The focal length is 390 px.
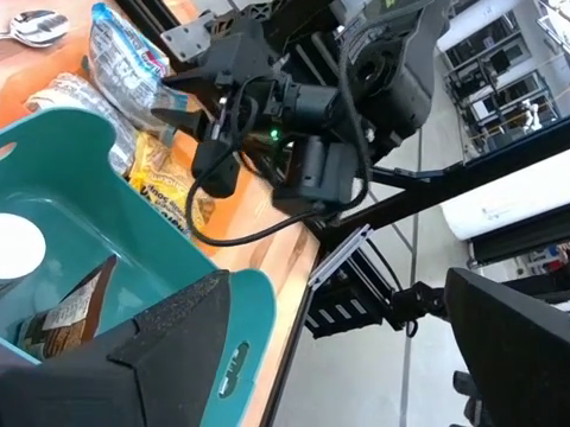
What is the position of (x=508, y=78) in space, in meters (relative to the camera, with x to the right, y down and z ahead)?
(2.733, -1.647, 4.541)

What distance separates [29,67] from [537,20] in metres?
5.38

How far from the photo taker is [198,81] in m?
0.37

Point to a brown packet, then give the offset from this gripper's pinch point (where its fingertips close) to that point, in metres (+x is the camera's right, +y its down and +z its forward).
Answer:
(71,311), offset (-0.169, 0.050, 0.173)

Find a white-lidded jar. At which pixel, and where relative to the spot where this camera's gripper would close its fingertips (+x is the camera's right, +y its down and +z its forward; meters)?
(0, 247), offset (-0.194, 0.001, 0.140)

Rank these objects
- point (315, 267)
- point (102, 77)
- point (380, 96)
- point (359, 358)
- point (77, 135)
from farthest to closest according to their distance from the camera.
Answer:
point (359, 358) > point (315, 267) > point (102, 77) > point (77, 135) > point (380, 96)

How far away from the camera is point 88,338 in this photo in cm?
26.5

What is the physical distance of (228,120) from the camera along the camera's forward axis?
1.125ft

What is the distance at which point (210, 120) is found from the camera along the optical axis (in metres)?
0.38

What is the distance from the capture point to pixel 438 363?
9.680ft

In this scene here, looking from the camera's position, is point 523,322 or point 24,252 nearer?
point 523,322

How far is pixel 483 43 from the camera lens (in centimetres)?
459.6

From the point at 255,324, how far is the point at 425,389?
2698mm

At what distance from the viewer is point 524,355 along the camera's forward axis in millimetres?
72

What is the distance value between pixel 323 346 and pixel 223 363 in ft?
5.60

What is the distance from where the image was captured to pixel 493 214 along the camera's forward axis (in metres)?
4.31

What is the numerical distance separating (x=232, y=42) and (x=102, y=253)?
0.816 feet

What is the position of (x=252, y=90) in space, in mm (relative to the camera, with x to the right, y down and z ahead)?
(-28, -106, 334)

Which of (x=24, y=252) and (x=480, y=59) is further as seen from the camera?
(x=480, y=59)
